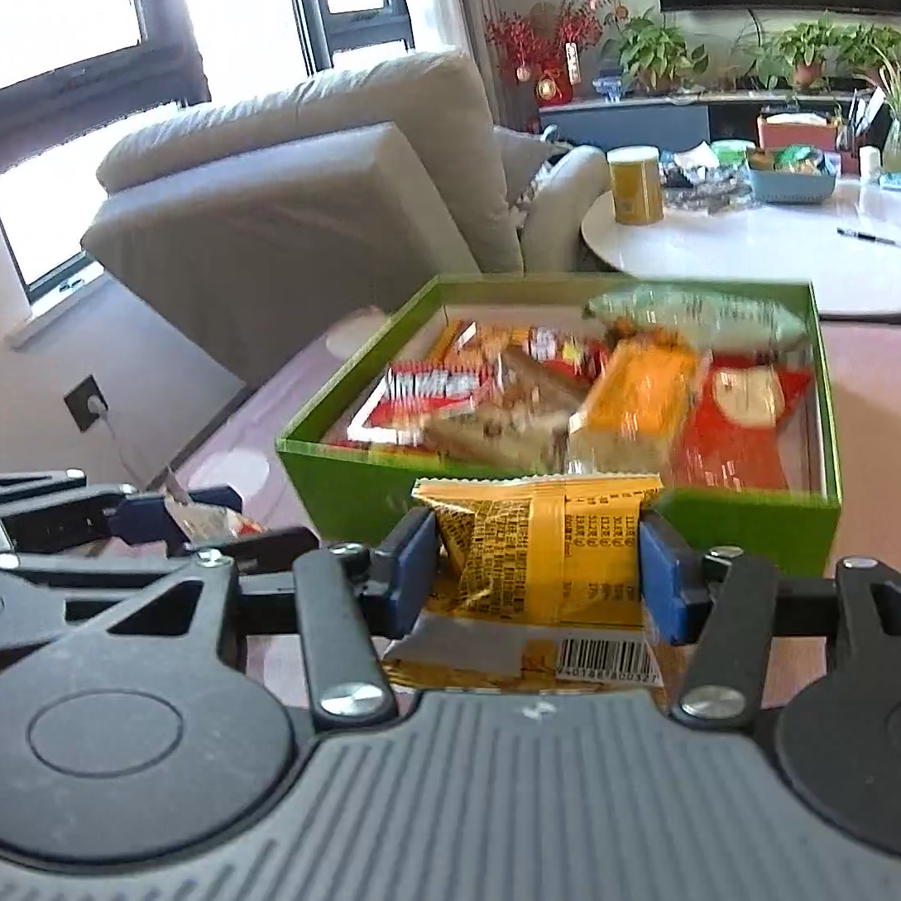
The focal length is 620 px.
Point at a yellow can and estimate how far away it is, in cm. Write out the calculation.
Position in the image: (635, 167)
Edge pixels: (633, 147), (638, 225)
Apparent size = √((638 − 633)² + (225 − 147)²) = 78 px
Actual size ≈ 13.2 cm
Distance = focal length × actual size ÷ apparent size = 620 × 13.2 ÷ 78 = 104.9 cm
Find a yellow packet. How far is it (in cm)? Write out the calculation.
Position in the image: (538, 551)
Edge pixels: (537, 478), (537, 625)
Apparent size = 625 − 478 = 147 px
Actual size ≈ 3.2 cm
Distance = focal length × actual size ÷ apparent size = 620 × 3.2 ÷ 147 = 13.5 cm
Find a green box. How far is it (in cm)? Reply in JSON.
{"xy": [354, 491], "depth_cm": 30.6}
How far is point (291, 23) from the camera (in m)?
1.653
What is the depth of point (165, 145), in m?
0.663
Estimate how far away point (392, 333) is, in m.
0.415
